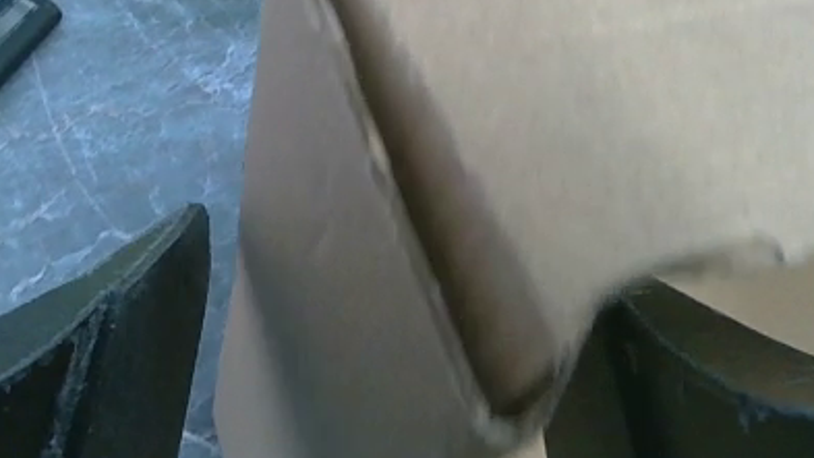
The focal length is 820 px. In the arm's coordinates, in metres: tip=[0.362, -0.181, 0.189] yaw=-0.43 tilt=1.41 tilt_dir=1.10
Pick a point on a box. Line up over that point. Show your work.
Box: at (551, 90)
Going straight down, the gripper lands at: (363, 224)
Error right in the picture ≈ 0.005 m
Error up in the picture ≈ -0.014 m (measured parallel to the ground, though from here the point appears above the landing spot)
Picture right, in the arm's axes = (cos(yaw), sin(yaw)) = (cos(-0.43), sin(-0.43)) = (0.909, -0.417)
Picture up, in the arm's axes = (-sin(yaw), cos(yaw)) = (0.417, 0.909)
Move = error right · picture right + error up · picture up = 0.005 · (0.909, -0.417) + (-0.014) · (0.417, 0.909) = (-0.001, -0.015) m
New position = tip + move = (0.362, -0.181) + (-0.001, -0.015) = (0.361, -0.196) m
Distance to move = √((-0.001)² + (-0.015)²) = 0.015 m
Already lined up (within 0.02 m)? 0.015 < 0.02, so yes
